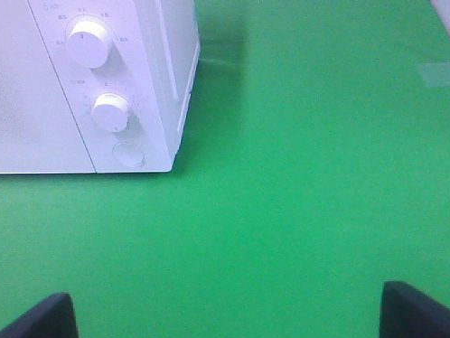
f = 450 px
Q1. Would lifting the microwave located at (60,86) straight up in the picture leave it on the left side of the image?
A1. Yes

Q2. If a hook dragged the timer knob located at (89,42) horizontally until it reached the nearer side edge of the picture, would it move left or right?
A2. Left

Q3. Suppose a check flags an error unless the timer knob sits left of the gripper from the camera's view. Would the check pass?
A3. Yes

